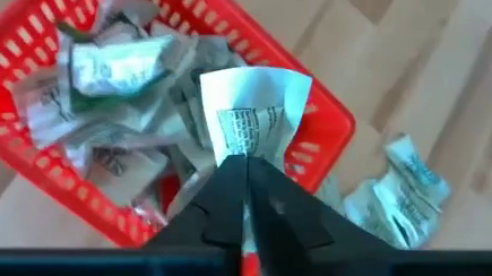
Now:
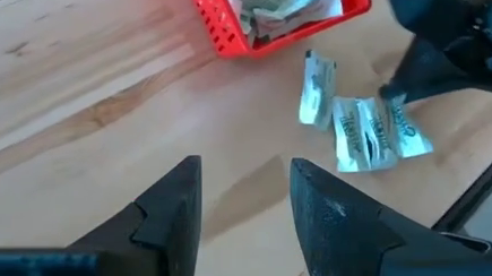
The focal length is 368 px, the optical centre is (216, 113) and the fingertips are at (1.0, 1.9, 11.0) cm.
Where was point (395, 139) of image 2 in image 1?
[426, 203]
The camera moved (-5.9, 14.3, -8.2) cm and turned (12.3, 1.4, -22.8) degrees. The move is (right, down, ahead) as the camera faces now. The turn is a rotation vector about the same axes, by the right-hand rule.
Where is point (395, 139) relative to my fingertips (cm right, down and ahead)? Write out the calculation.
In image 1: (426, 203)
Lens distortion: small
Without the rotation = (426, 203) rotated by (-12.3, -1.4, 22.8) degrees = (364, 372)
Parallax in y = 372 - 139 = 233 px
Pixels from centre = 372 - 113 = 259 px
Depth = (focal length · move down - pixels from centre · move ahead) / parallax = (368 · 14.3 - 259 · (-8.2)) / 233 = (5262.4 - (-2123.8)) / 233 = 7386.2 / 233 = 31.7 cm
Right of the camera = (x - centre x) · depth / focal length = (395 - 216) · 31.7 / 368 = 15.4 cm
Down from the camera = (y - centre y) · depth / focal length = (139 - 113) · 31.7 / 368 = 2.2 cm
Offset = (right, down, depth) - fingertips = (15.4, 2.2, 31.7) - (1.0, 1.9, 11.0) = (14.4, 0.3, 20.7) cm
Between the fingers? no
